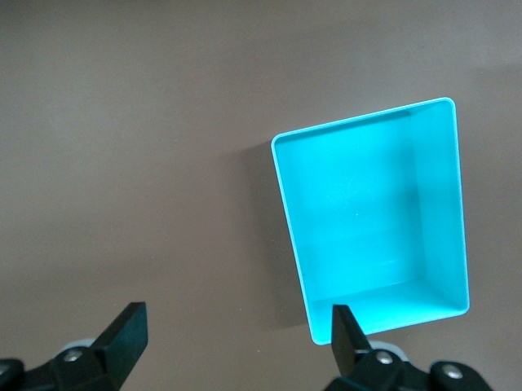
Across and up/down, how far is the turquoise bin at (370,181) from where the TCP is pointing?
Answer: Right by 19.2 cm; up by 4.4 cm
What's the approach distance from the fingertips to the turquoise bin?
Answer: 36.2 cm
